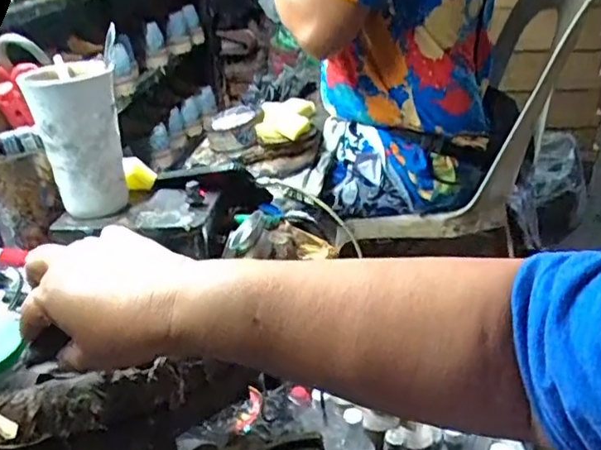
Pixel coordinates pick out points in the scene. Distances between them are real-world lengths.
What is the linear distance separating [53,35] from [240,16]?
817 mm

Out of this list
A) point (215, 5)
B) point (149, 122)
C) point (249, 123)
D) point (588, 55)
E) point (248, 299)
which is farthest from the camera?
point (588, 55)

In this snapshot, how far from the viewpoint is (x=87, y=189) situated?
1.836 ft

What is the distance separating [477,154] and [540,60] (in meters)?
0.920

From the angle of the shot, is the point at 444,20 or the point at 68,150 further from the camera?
the point at 444,20

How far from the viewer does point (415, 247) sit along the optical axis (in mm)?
1015

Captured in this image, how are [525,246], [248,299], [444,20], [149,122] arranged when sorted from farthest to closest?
[149,122] > [525,246] > [444,20] > [248,299]

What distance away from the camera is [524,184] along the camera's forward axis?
3.318ft

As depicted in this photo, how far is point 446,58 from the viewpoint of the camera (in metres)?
0.872

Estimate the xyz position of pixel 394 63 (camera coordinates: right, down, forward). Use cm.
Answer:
(13.9, -24.0, 87.5)

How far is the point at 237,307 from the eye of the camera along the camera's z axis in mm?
315

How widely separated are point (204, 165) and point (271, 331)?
694 mm

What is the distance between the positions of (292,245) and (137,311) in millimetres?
275

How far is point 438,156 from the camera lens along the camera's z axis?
917mm

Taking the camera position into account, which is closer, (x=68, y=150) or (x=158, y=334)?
(x=158, y=334)

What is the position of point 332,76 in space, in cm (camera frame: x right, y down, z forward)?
(5.2, -24.4, 96.9)

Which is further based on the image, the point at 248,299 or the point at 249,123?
the point at 249,123

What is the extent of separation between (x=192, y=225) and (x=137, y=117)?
0.894 meters

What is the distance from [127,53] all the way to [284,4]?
0.568m

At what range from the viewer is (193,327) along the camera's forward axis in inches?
12.63

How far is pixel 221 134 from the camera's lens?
0.975 metres

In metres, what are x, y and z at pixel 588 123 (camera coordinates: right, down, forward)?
(0.903, -0.317, 1.844)

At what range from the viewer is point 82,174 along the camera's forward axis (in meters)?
0.552
